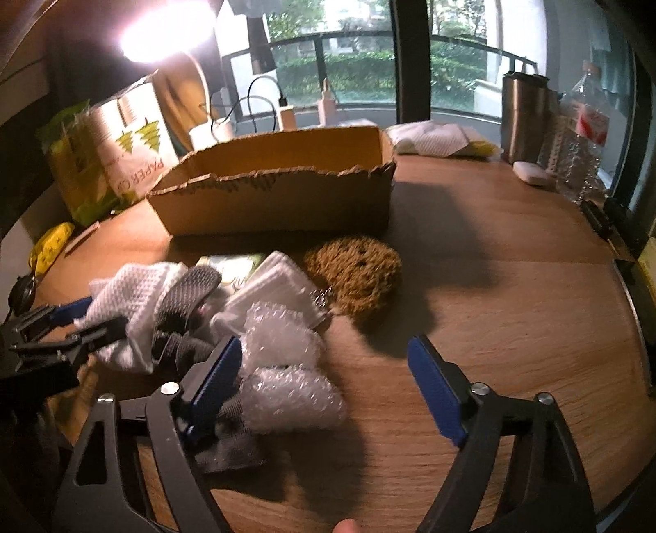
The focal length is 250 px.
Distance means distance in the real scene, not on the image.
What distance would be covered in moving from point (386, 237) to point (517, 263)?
5.03 inches

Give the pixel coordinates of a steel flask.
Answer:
(525, 115)

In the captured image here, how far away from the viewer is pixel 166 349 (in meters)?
0.122

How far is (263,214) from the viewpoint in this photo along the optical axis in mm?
224

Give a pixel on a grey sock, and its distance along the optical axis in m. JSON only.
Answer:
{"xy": [184, 303], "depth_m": 0.138}

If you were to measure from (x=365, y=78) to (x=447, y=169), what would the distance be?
179.5 cm

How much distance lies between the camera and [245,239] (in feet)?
0.801

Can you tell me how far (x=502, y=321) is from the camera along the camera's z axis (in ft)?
0.483

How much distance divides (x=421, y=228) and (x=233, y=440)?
225 mm

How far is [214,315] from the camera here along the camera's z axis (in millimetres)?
146

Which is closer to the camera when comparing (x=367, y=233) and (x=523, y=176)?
(x=367, y=233)

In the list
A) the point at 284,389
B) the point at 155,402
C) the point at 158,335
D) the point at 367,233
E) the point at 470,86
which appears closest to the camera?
the point at 155,402

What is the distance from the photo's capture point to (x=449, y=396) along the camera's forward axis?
68 mm

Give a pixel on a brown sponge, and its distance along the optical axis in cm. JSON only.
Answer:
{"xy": [356, 275], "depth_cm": 15.9}

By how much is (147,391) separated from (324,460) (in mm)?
136

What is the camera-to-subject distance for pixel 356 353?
152 mm

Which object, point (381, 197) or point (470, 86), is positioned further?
point (470, 86)

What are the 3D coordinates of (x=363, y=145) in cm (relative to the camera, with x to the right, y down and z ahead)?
(4.7, -14.5, 27.4)

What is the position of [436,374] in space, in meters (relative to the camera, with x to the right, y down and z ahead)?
(0.041, 0.039, 0.080)

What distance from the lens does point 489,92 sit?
4.432ft
